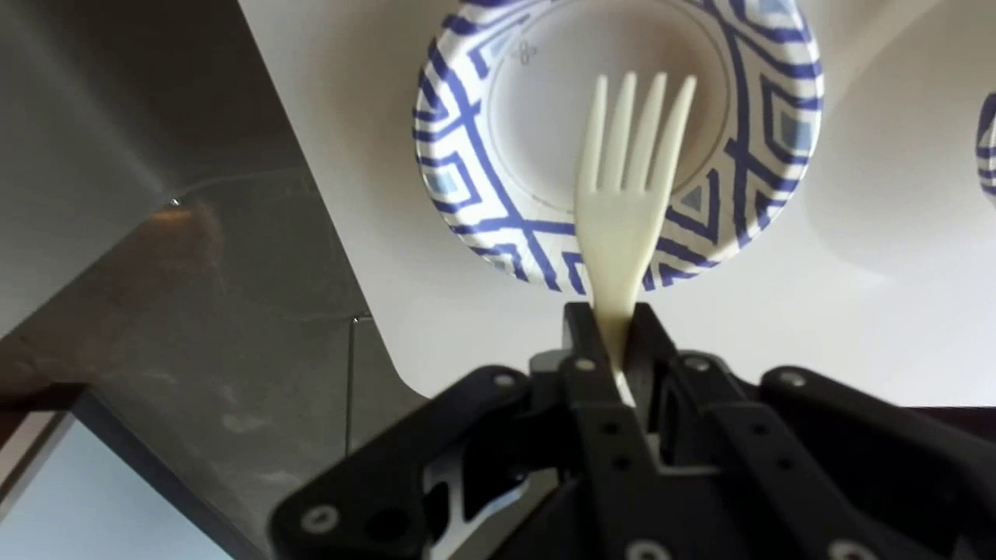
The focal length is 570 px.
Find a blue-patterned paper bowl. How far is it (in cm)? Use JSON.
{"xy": [520, 51], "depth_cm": 22.7}
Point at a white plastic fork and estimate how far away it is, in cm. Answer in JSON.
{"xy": [620, 208], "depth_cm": 16.4}
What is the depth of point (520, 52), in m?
0.228
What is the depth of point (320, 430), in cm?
177.9
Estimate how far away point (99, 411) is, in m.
1.718
